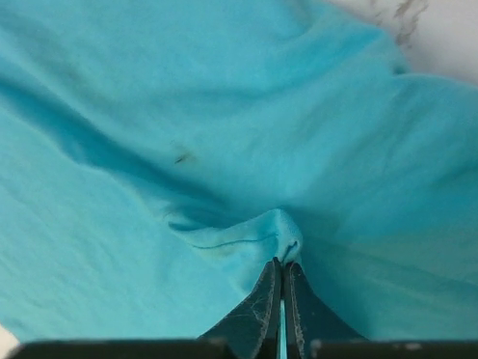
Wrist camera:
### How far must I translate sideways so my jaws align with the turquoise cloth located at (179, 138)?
4.4 cm to the left.

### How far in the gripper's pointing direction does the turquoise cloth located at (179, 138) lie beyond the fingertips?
4.9 cm.

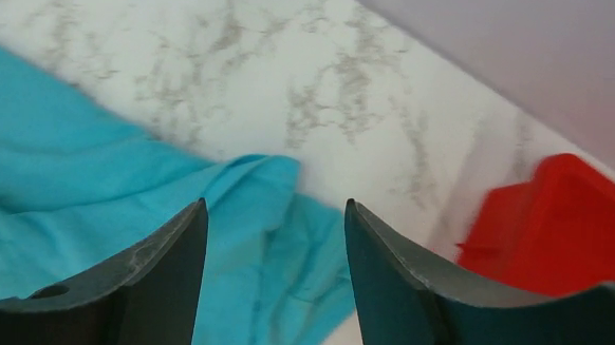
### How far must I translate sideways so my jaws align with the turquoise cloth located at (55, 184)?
14.0 cm to the left.

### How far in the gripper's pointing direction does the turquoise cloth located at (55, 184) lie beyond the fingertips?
7.5 cm.

